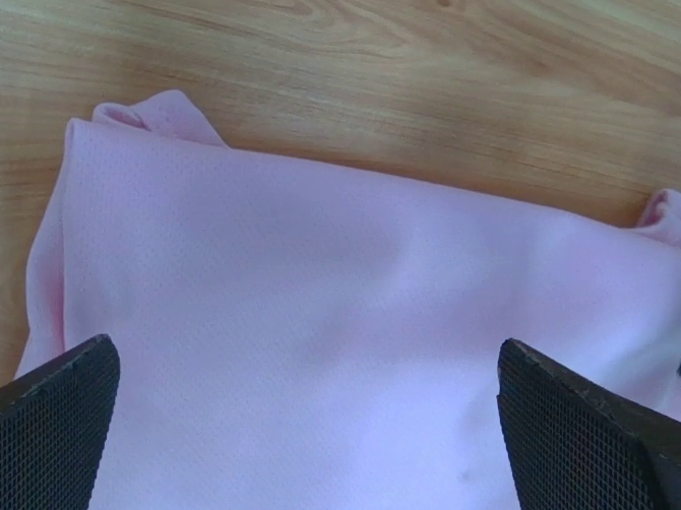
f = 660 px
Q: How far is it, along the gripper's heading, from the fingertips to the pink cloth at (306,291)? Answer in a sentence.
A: In the pointing direction, the distance still to close between the jaws and the pink cloth at (306,291) is 2.7 cm.
